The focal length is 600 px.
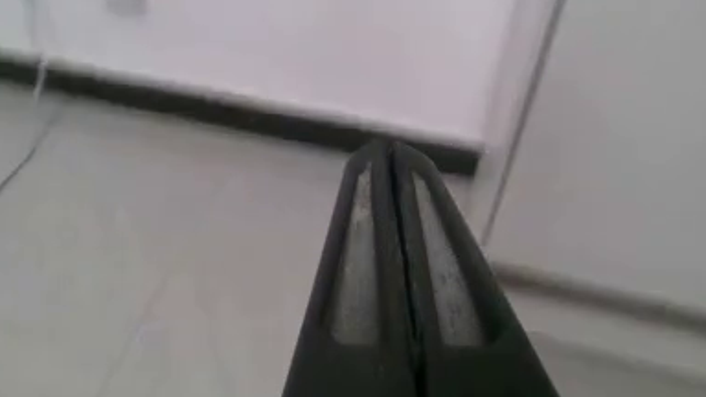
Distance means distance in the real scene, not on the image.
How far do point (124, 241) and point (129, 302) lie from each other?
0.11m

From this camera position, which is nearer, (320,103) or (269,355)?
(269,355)

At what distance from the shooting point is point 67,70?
104.3 cm

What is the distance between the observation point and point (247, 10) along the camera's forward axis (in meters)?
0.89

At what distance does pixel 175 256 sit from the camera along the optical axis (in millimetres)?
876

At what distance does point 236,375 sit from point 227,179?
0.33 m

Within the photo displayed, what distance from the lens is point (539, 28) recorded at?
493 millimetres

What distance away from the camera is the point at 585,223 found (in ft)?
2.10

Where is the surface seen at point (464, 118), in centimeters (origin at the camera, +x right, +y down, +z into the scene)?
(16.8, -12.3, 92.9)

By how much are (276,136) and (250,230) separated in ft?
0.62

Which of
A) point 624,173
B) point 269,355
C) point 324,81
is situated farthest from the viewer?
point 324,81

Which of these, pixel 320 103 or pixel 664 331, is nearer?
pixel 664 331

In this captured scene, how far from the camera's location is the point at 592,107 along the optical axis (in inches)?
21.22

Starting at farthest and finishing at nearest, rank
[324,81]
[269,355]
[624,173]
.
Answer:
[324,81] > [269,355] > [624,173]

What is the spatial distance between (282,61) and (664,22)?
59.3 centimetres

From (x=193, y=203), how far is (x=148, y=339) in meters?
0.23

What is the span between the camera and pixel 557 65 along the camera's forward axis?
0.52 metres

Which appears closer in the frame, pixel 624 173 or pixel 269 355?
pixel 624 173

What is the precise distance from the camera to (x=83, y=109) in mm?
1048

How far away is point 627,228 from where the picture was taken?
0.64 metres

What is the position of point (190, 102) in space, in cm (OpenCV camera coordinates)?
(-28.5, -16.6, 102.1)

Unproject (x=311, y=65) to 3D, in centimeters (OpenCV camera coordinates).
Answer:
(-6.8, -20.7, 92.8)

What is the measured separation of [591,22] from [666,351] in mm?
501
